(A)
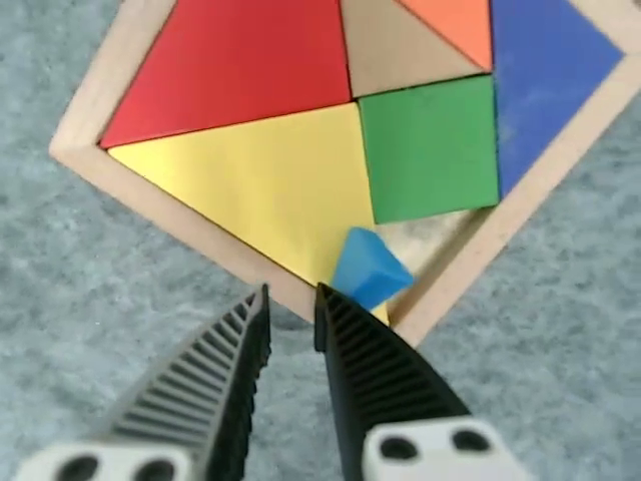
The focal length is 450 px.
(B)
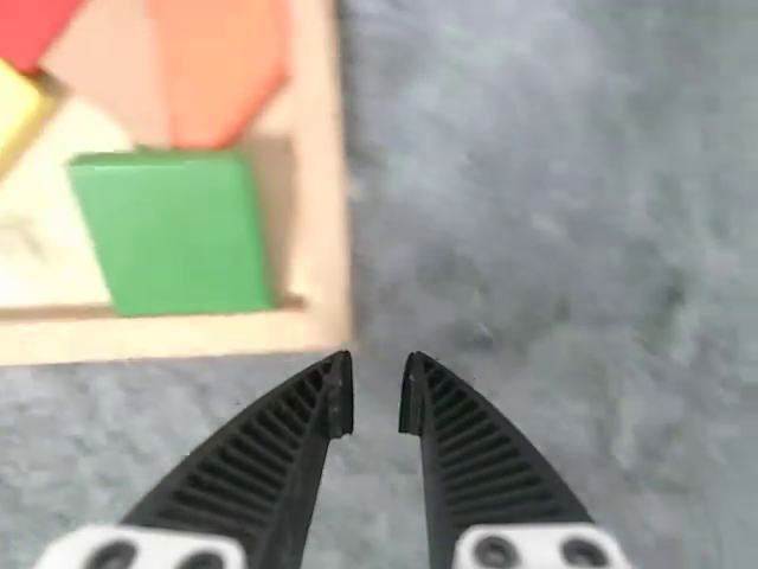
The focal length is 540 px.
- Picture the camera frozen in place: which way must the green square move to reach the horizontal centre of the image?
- right
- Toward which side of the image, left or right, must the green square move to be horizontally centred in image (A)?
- left
